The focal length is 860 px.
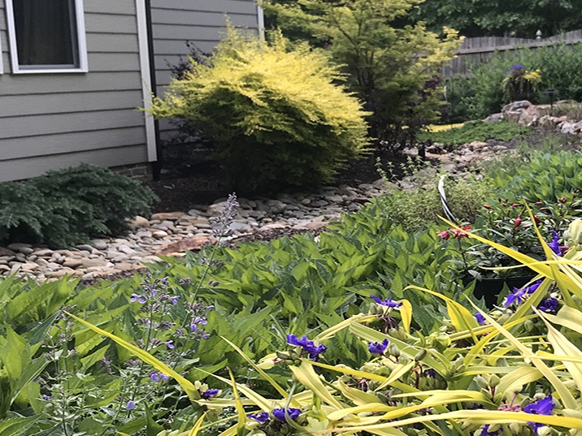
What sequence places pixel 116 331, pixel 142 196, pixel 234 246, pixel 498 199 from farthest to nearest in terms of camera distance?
1. pixel 142 196
2. pixel 234 246
3. pixel 498 199
4. pixel 116 331

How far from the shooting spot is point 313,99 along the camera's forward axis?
7474 millimetres

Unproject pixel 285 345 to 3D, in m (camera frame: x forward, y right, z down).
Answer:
(1.94, -0.01, 0.29)

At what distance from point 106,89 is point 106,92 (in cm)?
3

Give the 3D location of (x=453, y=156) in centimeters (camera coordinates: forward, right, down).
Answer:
(923, 178, -67)

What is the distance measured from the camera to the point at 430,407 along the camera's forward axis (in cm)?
126

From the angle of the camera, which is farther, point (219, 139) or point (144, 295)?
point (219, 139)

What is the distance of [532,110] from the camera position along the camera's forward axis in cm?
1182

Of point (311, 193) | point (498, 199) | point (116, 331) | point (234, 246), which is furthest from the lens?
point (311, 193)

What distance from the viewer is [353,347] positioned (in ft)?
6.68

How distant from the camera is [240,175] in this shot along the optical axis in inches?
318

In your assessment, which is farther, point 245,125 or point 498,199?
point 245,125

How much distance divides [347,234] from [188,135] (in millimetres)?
5564

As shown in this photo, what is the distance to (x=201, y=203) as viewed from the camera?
26.6ft

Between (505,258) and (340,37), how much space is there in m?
6.14

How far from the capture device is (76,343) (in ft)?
6.36

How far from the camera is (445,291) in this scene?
2.59m

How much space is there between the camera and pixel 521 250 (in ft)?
11.1

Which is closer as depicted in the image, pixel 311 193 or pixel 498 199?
pixel 498 199

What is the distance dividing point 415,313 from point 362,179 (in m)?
6.79

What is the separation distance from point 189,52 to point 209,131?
66.7 inches

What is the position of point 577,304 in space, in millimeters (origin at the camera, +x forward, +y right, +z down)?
(1551, 537, 162)

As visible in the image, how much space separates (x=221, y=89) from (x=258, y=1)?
272 centimetres
